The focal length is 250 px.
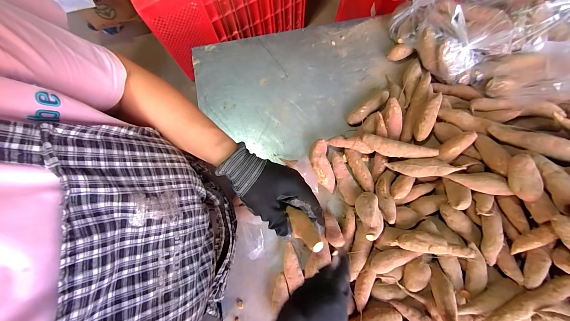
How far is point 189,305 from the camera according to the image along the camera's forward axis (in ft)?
0.89

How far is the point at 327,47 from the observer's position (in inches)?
25.30

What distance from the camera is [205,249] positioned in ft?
1.10

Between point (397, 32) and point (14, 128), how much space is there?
0.71 meters

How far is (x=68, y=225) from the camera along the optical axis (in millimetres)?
185

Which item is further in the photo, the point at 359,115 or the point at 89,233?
the point at 359,115

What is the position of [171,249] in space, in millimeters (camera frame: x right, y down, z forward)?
(-123, 96, 265)

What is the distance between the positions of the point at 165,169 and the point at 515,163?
0.53 m

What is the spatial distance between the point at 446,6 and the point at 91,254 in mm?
726

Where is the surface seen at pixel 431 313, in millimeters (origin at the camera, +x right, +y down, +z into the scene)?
(266, 277, 445)

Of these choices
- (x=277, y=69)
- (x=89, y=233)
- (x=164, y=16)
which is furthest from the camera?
(x=164, y=16)

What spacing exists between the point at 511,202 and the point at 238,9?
4.228ft

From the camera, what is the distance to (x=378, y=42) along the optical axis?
2.081 feet

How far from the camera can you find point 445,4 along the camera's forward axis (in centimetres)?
53.1

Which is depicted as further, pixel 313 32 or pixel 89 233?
pixel 313 32

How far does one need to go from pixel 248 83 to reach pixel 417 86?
40.0 centimetres

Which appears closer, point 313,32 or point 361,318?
point 361,318

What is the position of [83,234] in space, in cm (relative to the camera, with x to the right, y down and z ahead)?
(-15.9, 5.9, 19.5)

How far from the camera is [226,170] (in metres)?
0.30

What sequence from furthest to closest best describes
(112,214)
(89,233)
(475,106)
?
(475,106), (112,214), (89,233)

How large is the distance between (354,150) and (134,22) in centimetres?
157.2

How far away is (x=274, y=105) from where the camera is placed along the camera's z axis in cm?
60.5

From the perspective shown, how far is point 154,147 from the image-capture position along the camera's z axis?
278 mm
